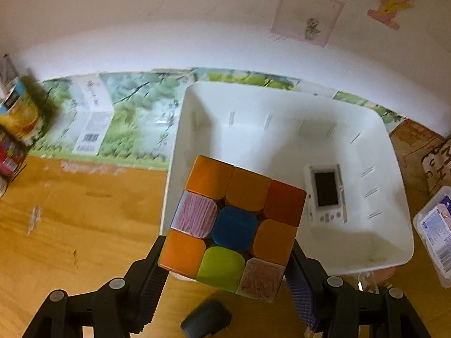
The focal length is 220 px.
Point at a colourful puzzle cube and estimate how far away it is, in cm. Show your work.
Location: (234, 226)
Edge pixels: (214, 286), (254, 172)
Size in the image = √((254 - 214)² + (286 - 172)²) = 121 px
Real size ≈ 4.9 cm
Distance from the camera = focal length × real size / size in the image = 220 × 4.9 / 121 = 8.9 cm
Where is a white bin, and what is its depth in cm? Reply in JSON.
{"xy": [395, 173], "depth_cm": 25.0}
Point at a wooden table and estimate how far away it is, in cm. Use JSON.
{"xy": [62, 230], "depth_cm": 26.5}
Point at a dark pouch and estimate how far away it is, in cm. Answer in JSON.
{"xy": [205, 319], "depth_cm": 21.8}
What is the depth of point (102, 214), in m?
0.282
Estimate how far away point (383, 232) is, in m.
0.259
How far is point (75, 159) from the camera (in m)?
0.315
